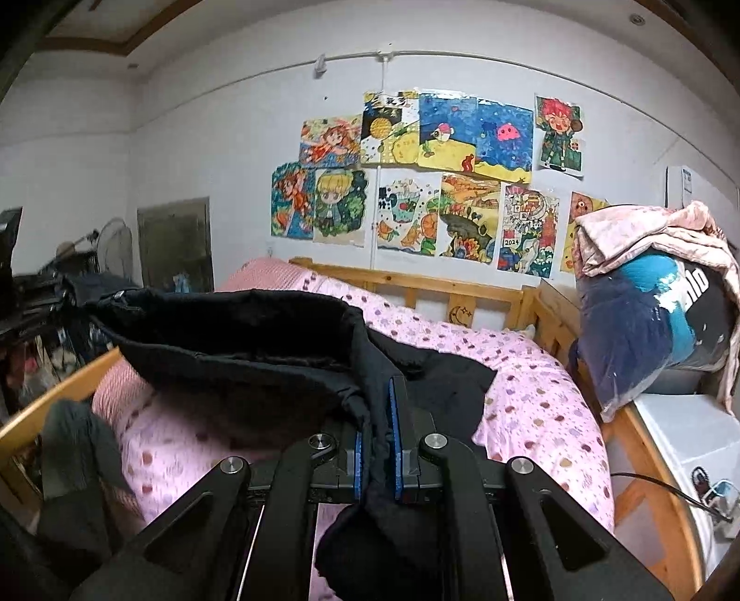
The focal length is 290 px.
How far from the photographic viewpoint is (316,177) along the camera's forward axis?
1279 millimetres

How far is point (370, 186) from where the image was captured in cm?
122.7

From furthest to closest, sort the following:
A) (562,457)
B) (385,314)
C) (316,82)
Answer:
(316,82), (385,314), (562,457)

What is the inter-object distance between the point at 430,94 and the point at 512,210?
62.9cm

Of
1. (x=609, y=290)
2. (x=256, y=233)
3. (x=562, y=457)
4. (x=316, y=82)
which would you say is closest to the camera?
(x=562, y=457)

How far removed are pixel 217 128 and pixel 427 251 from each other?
1440mm

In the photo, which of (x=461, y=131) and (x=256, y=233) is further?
(x=256, y=233)

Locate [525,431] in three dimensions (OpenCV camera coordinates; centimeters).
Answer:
(25.8, 21.4, 39.2)

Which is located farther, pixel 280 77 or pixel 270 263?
pixel 280 77

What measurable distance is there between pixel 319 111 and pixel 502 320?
1321mm

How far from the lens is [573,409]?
15.67 inches

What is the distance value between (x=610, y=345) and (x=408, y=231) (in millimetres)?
965

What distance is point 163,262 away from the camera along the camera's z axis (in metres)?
1.787

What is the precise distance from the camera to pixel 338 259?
1.377 m

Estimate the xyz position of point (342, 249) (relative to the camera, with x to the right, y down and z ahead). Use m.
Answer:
(-0.133, -0.242, 1.358)

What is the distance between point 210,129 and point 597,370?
2.095 meters

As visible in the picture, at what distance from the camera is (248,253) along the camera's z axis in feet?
5.000

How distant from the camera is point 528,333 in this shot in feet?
3.384

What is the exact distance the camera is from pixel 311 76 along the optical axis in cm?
111.4

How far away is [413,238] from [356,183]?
365 mm

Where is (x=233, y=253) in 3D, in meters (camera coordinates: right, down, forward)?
(-0.809, -0.284, 1.558)

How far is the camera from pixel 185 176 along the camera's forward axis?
150.3cm

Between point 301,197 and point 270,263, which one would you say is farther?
point 301,197
